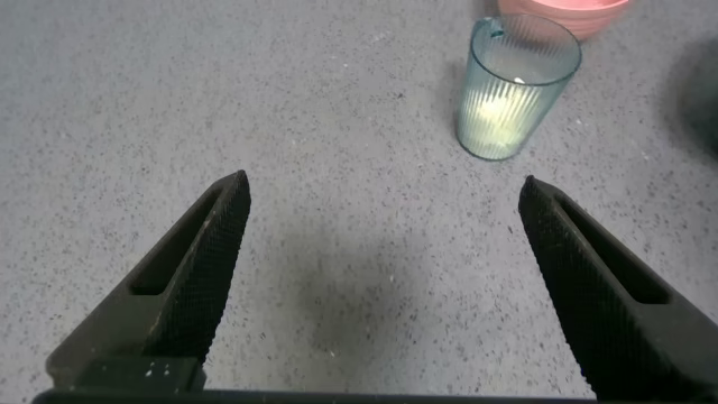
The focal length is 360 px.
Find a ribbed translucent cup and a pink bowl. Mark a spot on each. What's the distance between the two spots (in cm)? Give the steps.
Ribbed translucent cup: at (524, 51), depth: about 32.8 cm
Pink bowl: at (585, 18), depth: about 35.9 cm
Offset in the image plane: about 8.9 cm
Depth offset = 35.9 - 32.8 = 3.1 cm
Distance = sqrt(offset in the image plane^2 + depth offset^2) = sqrt(8.9^2 + 3.1^2) = 9.4 cm
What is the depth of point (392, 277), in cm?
31.2
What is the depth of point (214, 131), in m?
0.41
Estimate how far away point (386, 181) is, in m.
0.36
